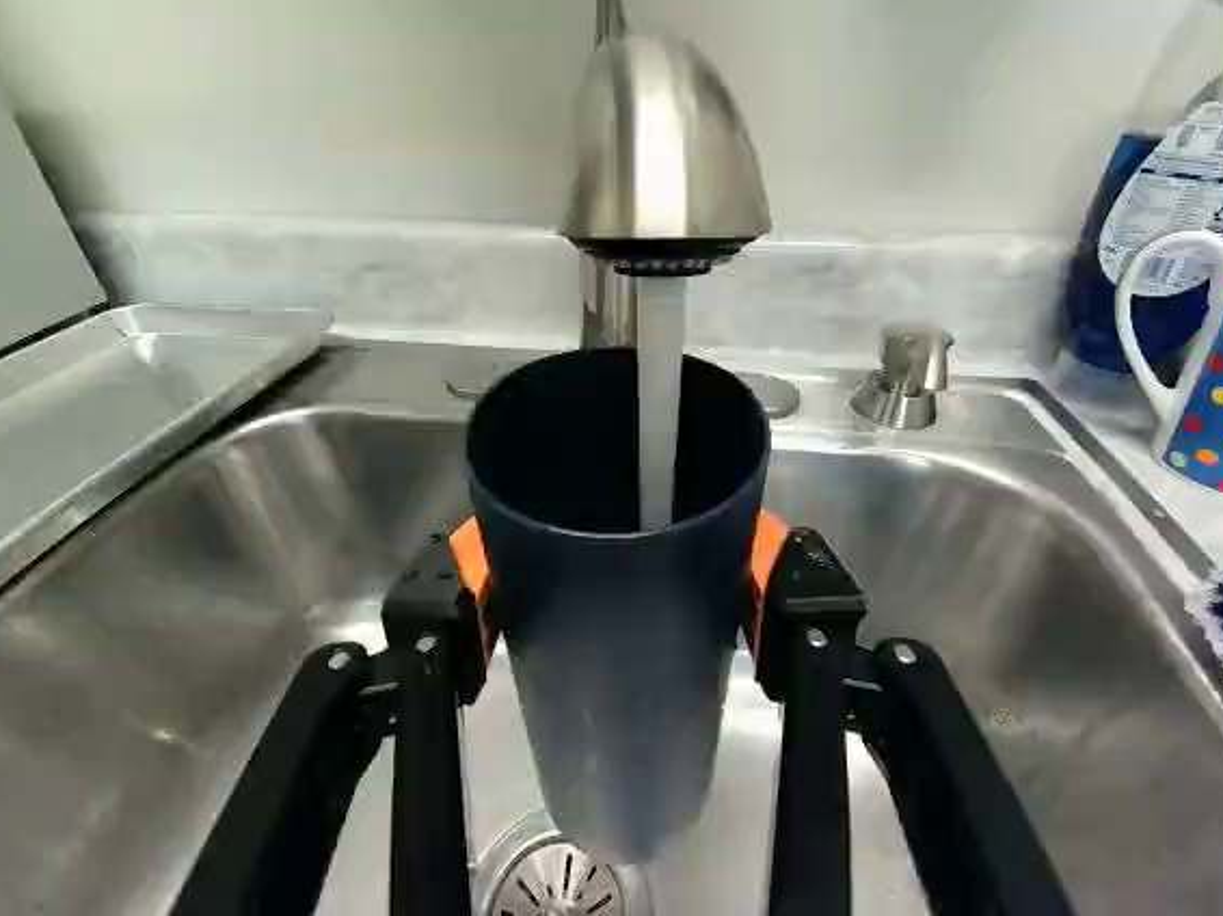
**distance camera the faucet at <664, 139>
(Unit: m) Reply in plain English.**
The photo places the faucet at <664, 139> at a depth of 0.116 meters.

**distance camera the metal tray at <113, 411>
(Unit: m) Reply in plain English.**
The photo places the metal tray at <113, 411> at a depth of 0.363 meters.

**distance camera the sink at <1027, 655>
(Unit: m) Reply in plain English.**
The photo places the sink at <1027, 655> at a depth of 0.288 meters.

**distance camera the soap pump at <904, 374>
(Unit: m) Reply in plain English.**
The photo places the soap pump at <904, 374> at a depth of 0.333 meters.

